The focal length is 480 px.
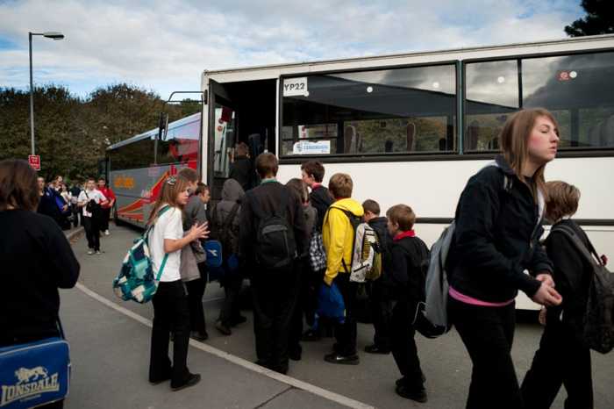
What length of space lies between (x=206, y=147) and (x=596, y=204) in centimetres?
495

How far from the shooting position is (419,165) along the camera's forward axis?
5.83 m

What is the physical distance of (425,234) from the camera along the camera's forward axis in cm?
573

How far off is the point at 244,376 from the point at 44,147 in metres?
31.1

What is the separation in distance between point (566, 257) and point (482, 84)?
3.37 m

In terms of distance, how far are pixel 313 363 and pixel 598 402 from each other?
94.1 inches

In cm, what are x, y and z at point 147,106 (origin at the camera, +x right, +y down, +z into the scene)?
(-1321, -811, 4012)

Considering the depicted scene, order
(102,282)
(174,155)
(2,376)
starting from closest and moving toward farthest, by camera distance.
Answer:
(2,376)
(102,282)
(174,155)

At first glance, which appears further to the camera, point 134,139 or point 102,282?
point 134,139

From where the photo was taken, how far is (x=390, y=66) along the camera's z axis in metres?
6.04

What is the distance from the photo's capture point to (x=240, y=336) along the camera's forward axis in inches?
219

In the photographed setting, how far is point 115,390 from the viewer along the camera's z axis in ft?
13.1

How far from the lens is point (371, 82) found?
6.16 meters

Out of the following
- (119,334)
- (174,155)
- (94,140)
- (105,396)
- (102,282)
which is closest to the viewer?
(105,396)

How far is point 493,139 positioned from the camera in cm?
563

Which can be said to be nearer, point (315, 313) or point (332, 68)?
point (315, 313)

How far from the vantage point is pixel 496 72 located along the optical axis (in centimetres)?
563

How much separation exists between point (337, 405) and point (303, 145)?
12.0 ft

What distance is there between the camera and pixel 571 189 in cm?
298

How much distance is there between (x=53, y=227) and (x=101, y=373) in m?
2.30

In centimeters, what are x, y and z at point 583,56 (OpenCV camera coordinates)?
(306, -163, 534)

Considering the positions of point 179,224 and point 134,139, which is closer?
point 179,224

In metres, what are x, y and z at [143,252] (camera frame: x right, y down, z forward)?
(-1.30, 0.38, 3.84)
